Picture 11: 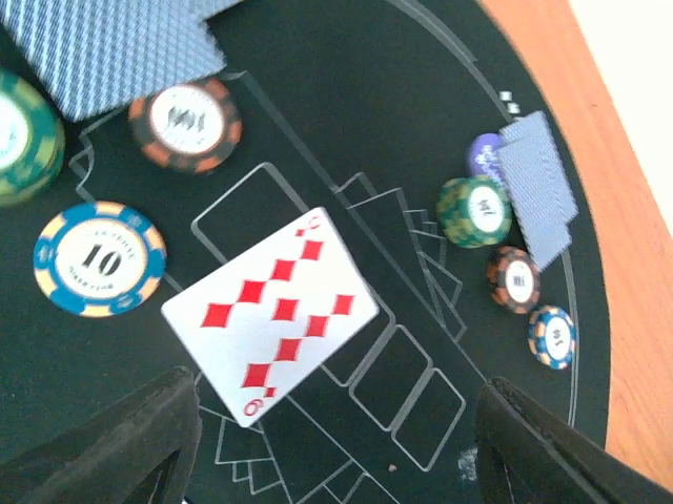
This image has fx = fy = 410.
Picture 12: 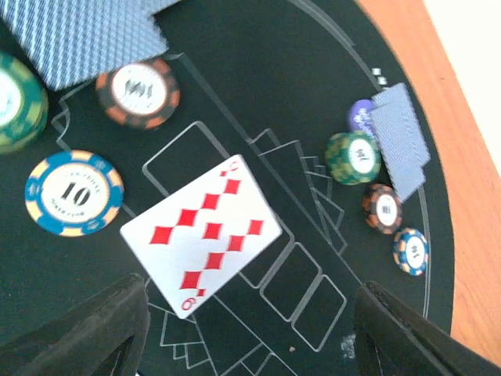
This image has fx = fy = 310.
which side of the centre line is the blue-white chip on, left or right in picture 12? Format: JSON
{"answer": "left"}
